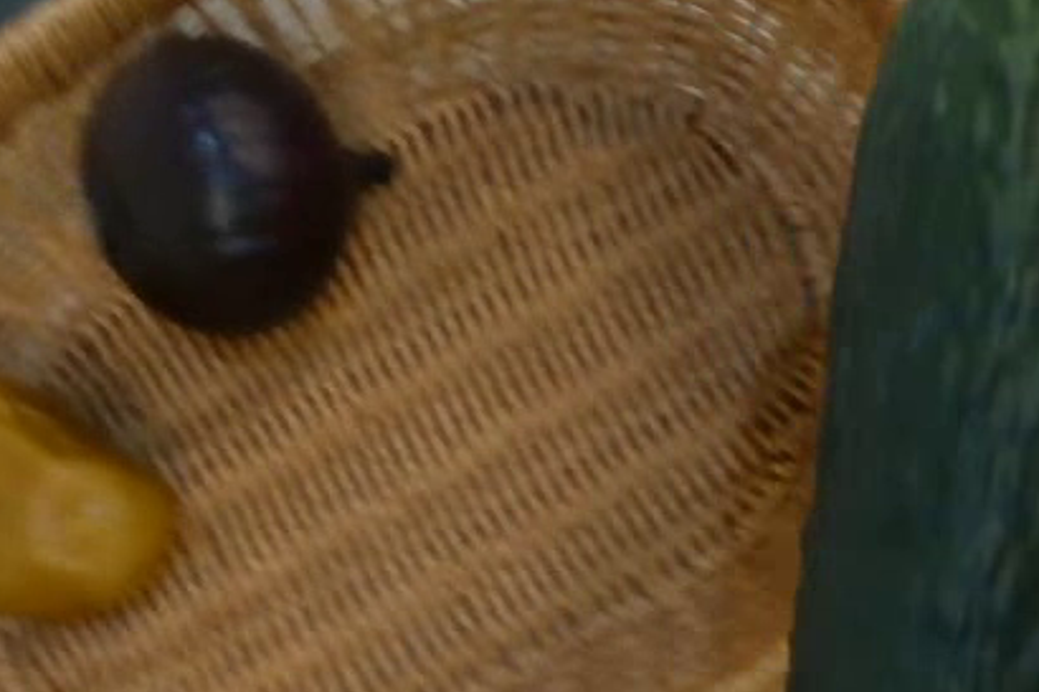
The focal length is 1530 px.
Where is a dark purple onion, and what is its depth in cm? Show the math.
Location: (219, 178)
Edge pixels: (127, 283), (303, 87)
Span in pixels = √((303 − 127)² + (283 − 87)²) = 263 px
Actual span ≈ 7.2 cm
Distance = focal length × actual span / span in pixels = 1530 × 7.2 / 263 = 41.9 cm
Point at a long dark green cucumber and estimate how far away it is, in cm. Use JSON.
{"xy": [956, 449], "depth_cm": 15.5}
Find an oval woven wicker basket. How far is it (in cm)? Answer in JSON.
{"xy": [508, 528], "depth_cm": 43.8}
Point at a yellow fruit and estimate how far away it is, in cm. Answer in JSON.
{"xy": [21, 503], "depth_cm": 42.0}
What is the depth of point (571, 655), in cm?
42.7
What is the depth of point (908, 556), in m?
0.158
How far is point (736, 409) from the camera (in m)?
0.429
